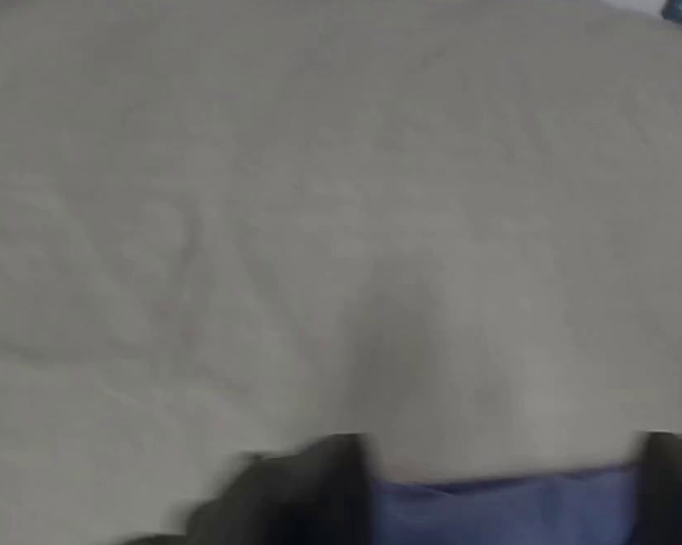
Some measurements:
Estimate depth: pixel (x=437, y=399). 281 millimeters
Say the depth of pixel (x=401, y=179). 401 millimeters
Estimate depth: pixel (x=320, y=227). 369 millimeters
